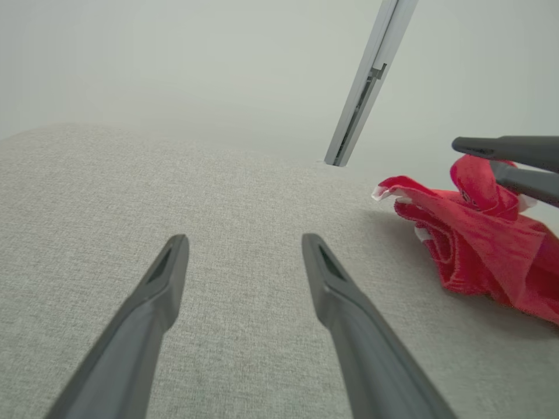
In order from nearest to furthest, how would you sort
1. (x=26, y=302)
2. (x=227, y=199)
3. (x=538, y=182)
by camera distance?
(x=26, y=302) → (x=538, y=182) → (x=227, y=199)

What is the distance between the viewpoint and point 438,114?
775 millimetres

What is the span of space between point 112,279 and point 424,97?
80.6cm

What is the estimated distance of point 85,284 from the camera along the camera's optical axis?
177mm

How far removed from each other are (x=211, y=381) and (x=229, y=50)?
0.707 metres

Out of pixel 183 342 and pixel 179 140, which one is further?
pixel 179 140

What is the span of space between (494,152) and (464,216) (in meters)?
0.051

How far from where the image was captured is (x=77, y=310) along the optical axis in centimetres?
16.2

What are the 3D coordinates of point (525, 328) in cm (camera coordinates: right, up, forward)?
(20.6, -10.0, 24.5)

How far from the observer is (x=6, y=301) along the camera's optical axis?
0.507 feet

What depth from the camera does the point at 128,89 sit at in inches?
27.91

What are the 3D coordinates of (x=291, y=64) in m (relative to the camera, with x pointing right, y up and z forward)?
(0.027, 0.345, 0.698)

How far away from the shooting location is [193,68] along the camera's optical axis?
2.267 feet

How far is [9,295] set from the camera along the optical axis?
15.8 centimetres

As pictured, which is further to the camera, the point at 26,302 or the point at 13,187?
the point at 13,187

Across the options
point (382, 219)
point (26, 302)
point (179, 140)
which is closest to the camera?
point (26, 302)

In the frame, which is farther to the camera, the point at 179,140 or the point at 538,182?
the point at 179,140

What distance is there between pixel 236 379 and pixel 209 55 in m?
0.712

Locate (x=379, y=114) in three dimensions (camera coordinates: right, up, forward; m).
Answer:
(0.257, 0.244, 0.772)

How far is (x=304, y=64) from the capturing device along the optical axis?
0.700 metres

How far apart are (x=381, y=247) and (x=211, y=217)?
0.168m

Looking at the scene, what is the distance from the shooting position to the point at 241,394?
5.92 inches

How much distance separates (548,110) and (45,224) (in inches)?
42.47
